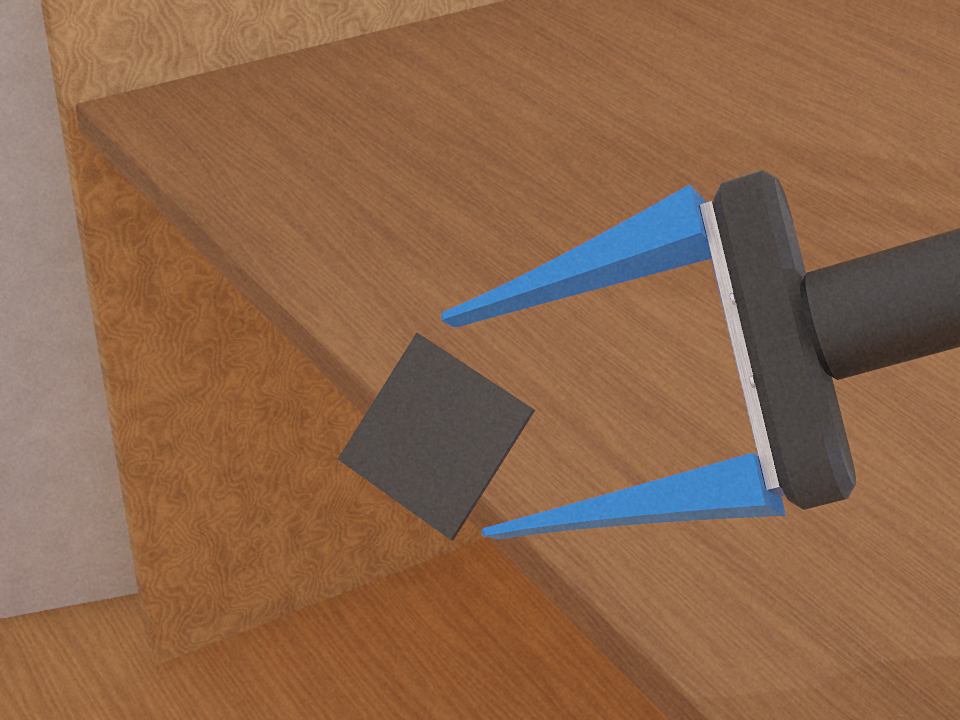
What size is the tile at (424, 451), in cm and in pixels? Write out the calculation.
Real span ≈ 6.3 cm
Endpoints: (395, 499), (475, 371)
Span in pixels = √((475 - 395)² + (499 - 371)²) = 151 px
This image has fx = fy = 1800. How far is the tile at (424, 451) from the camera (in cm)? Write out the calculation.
Distance = focal length × real span / span in pixels = 1800 × 6.3 / 151 = 75.1 cm
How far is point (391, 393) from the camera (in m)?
0.762
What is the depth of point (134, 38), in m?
1.604
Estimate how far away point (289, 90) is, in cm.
161.4
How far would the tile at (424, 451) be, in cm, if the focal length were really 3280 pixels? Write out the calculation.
Distance = focal length × real span / span in pixels = 3280 × 6.3 / 151 = 136.8 cm
